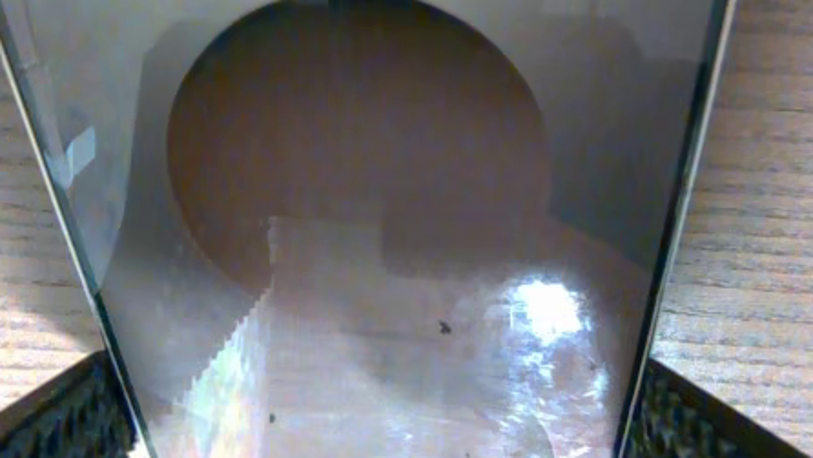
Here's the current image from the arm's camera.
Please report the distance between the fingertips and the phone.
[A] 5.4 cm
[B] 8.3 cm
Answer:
A
